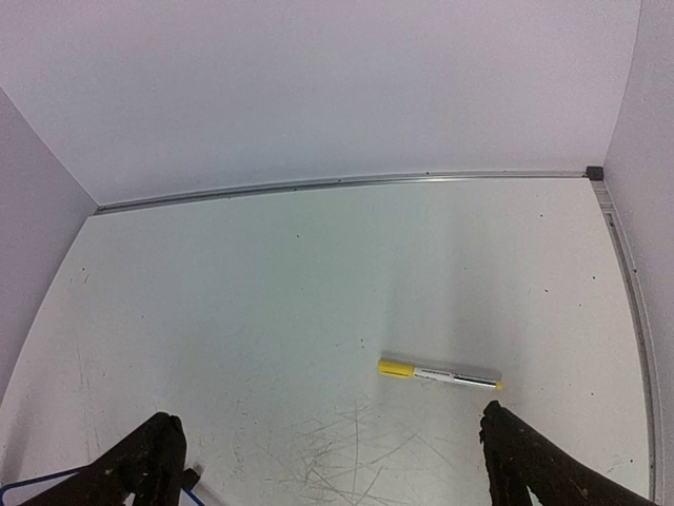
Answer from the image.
Is the whiteboard at column 242, row 316 left or right of the gripper, and by how much?
A) 12.3 cm right
B) 12.3 cm left
B) 12.3 cm left
State the distance between the gripper fingertips and the marker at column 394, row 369.
A) 68.5 cm
B) 31.2 cm
B) 31.2 cm
How far is the whiteboard at column 242, row 316 from me, looking through this camera?
A) 33.7 cm
B) 72.7 cm
C) 23.0 cm
D) 49.5 cm
D) 49.5 cm
